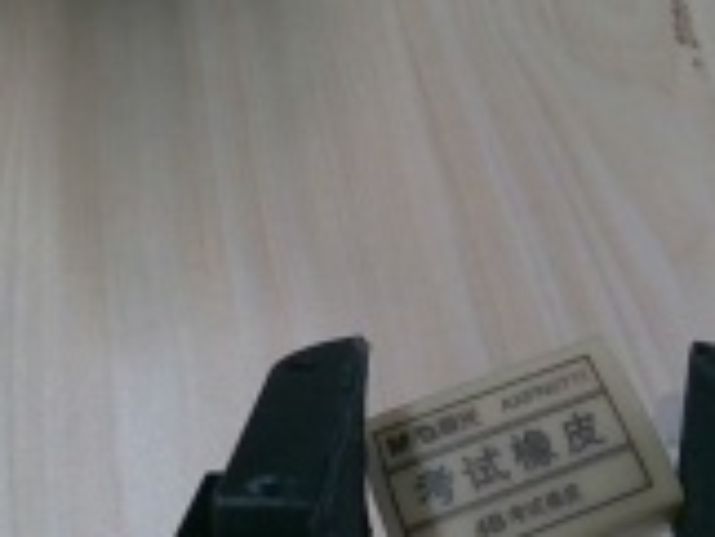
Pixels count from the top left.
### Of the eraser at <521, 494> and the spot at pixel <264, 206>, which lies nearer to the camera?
eraser at <521, 494>

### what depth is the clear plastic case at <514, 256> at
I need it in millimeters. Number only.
No clear plastic case in this image

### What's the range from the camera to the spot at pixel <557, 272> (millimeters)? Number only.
225

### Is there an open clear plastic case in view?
No

